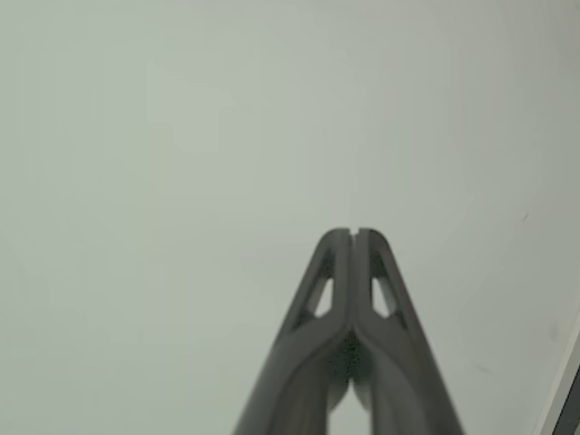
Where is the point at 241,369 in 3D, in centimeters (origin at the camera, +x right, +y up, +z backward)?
(-7.3, -23.3, -86.1)

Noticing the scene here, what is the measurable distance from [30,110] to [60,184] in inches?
3.76

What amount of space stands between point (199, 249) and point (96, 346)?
9.36 inches

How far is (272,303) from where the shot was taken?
791mm

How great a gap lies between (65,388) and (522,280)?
0.710m

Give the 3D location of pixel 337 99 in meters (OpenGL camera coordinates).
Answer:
(0.056, 0.138, -0.635)

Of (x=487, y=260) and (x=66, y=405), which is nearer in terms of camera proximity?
(x=487, y=260)

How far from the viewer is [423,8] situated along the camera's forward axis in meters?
0.578

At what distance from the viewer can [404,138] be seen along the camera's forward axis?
0.654m

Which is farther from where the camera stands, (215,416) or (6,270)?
(215,416)

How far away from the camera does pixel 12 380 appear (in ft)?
2.895

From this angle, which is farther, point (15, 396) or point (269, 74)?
point (15, 396)

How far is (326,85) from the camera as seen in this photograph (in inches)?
24.73

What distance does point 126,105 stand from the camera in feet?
2.156

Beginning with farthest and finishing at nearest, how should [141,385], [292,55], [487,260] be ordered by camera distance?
[141,385], [487,260], [292,55]

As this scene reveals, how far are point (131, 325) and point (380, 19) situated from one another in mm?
546

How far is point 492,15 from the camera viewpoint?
57.5 centimetres

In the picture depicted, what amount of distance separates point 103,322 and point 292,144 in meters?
0.392

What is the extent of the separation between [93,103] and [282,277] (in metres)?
0.322

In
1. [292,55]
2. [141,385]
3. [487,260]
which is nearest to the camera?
[292,55]

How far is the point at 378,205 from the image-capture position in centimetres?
70.3

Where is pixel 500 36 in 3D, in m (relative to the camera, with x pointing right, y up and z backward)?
(0.235, 0.204, -0.586)

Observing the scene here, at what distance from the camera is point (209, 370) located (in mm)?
864
